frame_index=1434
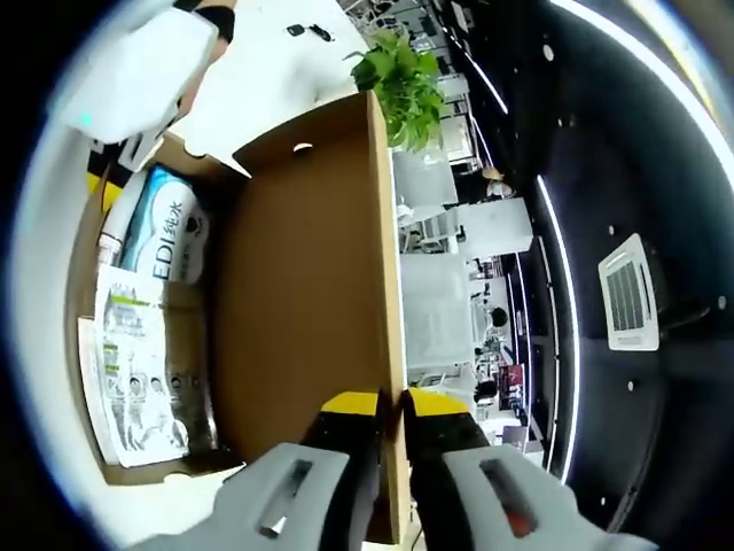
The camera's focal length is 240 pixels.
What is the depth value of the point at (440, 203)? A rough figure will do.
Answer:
162 cm
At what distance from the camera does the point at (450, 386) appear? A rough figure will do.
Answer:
235 cm
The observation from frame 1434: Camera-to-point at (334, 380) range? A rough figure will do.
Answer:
14 cm
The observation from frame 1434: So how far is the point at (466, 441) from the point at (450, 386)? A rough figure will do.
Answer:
262 cm
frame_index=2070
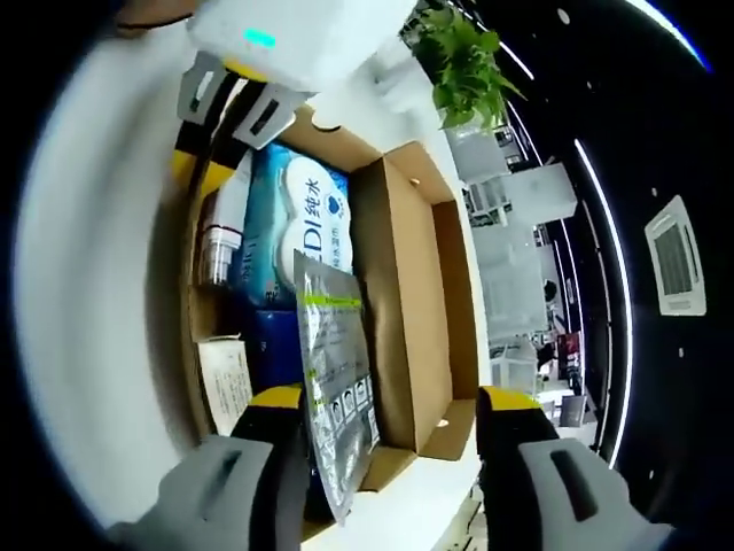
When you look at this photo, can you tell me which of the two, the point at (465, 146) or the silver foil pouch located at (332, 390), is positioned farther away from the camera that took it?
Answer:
The point at (465, 146)
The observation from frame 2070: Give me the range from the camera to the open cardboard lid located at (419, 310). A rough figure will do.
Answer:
23 cm
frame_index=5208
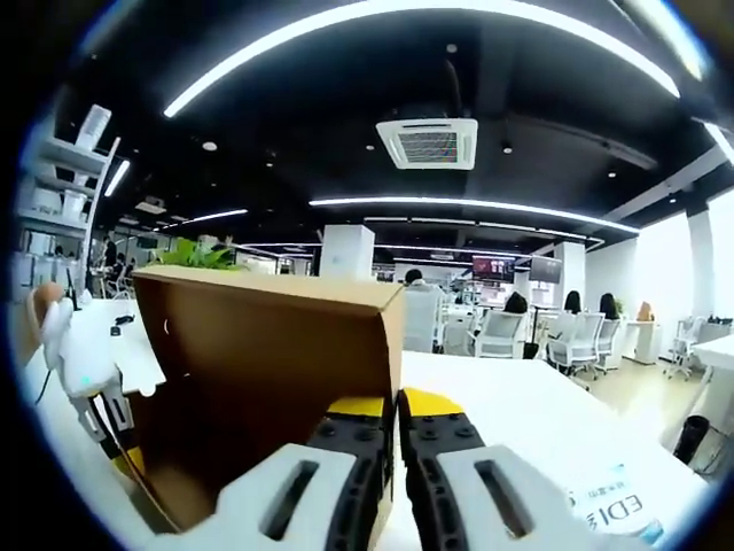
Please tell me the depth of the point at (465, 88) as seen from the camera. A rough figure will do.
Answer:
159 cm
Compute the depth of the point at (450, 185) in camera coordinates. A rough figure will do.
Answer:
339 cm
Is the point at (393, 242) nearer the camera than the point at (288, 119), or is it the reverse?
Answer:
The point at (288, 119)
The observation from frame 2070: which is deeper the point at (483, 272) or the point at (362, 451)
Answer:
The point at (483, 272)
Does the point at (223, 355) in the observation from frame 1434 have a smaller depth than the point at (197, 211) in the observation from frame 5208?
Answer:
Yes
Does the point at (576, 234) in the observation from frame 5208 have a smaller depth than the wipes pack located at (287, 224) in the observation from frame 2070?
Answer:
No
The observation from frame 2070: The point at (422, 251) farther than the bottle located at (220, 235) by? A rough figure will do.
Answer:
14 cm
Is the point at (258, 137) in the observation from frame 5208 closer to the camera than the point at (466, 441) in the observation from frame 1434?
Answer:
No
